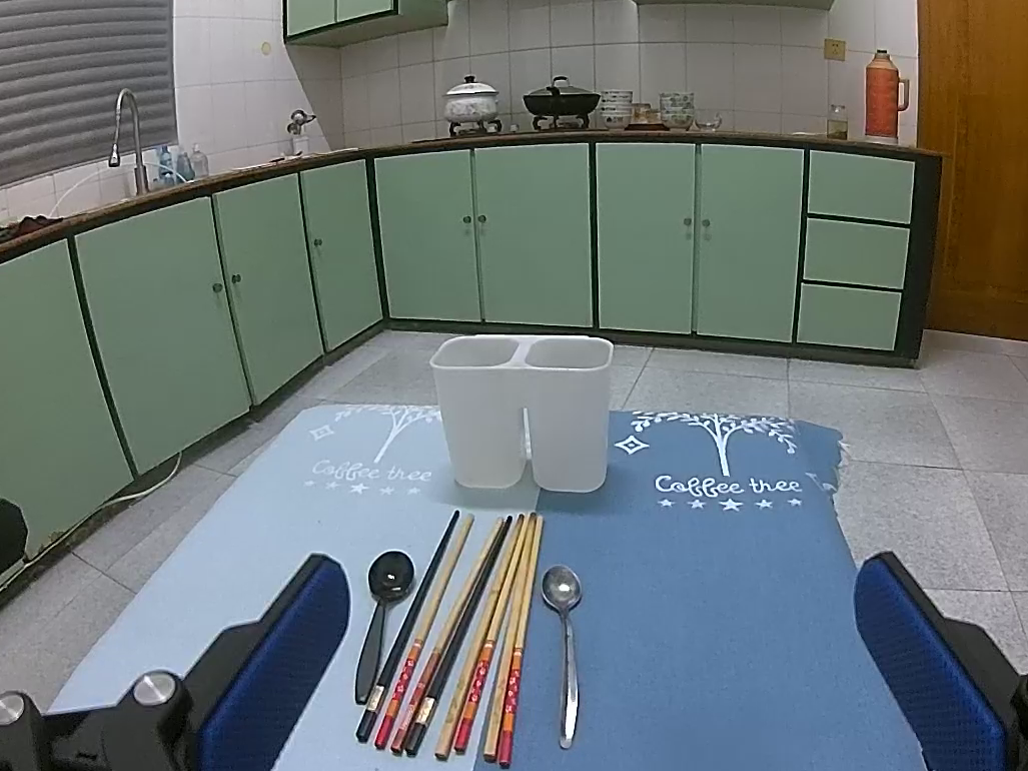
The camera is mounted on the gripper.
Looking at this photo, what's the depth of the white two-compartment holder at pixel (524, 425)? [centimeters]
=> 53.5 centimeters
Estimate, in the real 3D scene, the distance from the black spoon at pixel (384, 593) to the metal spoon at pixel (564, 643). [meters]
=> 0.138 meters
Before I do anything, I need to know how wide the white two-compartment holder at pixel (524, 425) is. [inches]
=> 5.7 inches
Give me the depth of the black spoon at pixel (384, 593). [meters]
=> 0.411 meters
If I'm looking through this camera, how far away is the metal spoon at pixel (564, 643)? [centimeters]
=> 38.1 centimeters
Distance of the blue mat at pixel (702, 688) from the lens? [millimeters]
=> 344 millimeters
